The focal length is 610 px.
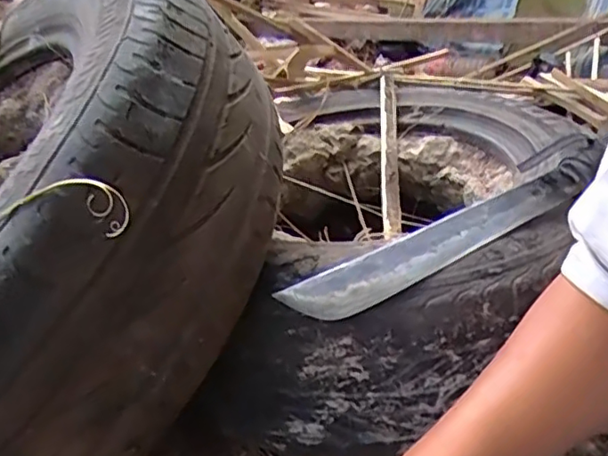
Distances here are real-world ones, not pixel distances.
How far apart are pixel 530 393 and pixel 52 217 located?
30.1 cm

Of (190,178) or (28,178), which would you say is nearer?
(28,178)

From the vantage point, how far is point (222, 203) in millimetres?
430

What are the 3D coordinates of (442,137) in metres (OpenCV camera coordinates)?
(0.190, -0.124, 0.839)

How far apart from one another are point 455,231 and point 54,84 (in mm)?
430

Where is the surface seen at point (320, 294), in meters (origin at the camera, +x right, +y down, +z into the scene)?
(0.013, 0.050, 0.463)

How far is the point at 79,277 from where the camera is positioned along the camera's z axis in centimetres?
35.1

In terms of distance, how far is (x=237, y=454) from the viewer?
577 mm

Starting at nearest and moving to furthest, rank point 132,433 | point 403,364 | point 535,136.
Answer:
point 132,433 → point 403,364 → point 535,136

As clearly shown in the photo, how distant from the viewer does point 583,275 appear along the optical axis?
41.1 cm

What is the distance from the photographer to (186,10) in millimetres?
494

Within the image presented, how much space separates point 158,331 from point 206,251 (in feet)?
0.20

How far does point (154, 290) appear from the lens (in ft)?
1.26

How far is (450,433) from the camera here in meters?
0.36

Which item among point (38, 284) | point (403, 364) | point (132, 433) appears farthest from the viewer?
point (403, 364)

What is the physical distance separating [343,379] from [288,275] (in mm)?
92

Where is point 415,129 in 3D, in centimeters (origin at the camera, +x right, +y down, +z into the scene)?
(15.8, -14.0, 87.2)

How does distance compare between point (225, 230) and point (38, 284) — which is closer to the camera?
point (38, 284)

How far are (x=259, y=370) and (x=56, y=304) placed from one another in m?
0.19

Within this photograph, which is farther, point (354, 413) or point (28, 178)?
point (354, 413)

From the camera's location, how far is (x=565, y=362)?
0.38 m

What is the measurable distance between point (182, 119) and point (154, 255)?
0.313 feet

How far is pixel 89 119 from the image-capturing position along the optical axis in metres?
0.39
